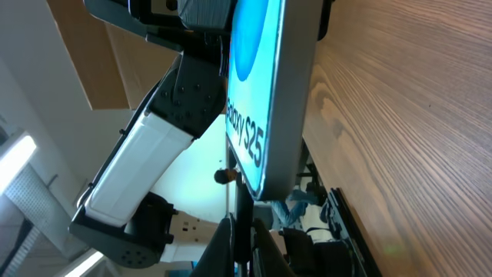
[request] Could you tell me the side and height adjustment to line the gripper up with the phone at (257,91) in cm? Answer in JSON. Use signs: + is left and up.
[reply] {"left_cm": 0, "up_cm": 6}
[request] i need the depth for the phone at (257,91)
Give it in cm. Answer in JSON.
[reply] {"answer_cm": 6}
